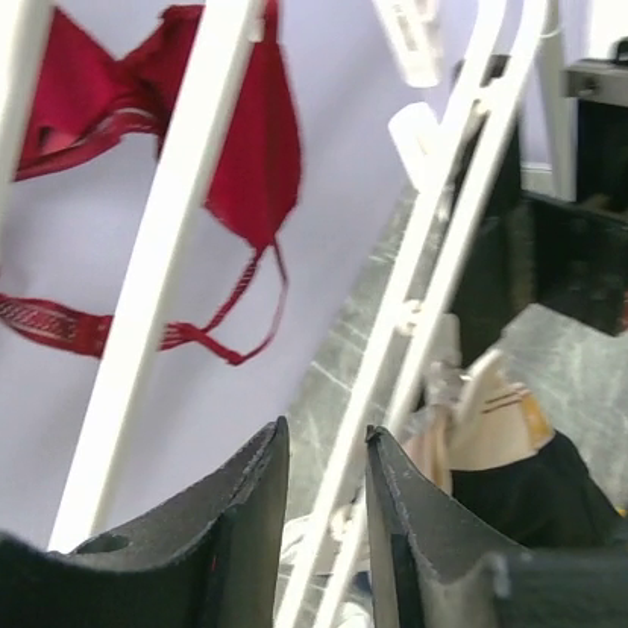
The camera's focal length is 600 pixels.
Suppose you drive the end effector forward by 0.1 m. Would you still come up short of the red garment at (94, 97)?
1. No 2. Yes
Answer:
2
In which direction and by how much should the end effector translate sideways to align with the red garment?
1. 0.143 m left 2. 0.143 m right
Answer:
1
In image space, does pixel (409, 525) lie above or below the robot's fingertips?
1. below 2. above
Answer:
1
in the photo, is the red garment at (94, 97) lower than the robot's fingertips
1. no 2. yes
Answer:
1
